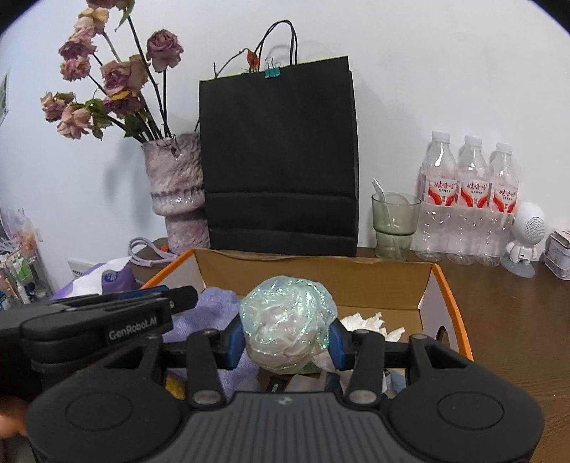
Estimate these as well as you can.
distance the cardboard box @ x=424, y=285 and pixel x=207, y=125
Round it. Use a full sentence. distance from the cardboard box @ x=424, y=285 to pixel x=207, y=125 is roughly 0.40 metres
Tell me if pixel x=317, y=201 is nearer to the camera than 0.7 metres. yes
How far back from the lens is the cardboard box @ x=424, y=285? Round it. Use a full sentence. Looking through the camera, the cardboard box @ x=424, y=285 is about 0.30 metres away.
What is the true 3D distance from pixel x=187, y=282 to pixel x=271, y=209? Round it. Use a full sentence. Pixel x=271, y=209 lies at a distance from pixel x=187, y=282 of about 0.17 metres.
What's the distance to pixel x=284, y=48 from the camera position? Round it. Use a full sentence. The distance between the camera and pixel x=284, y=48 comes out to 0.38 metres.
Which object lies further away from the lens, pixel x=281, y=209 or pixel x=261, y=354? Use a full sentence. Of pixel x=281, y=209 and pixel x=261, y=354, the more remote from the camera is pixel x=281, y=209.
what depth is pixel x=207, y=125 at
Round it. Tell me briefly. The z-distance from the camera to pixel x=207, y=125 is 0.38 metres.
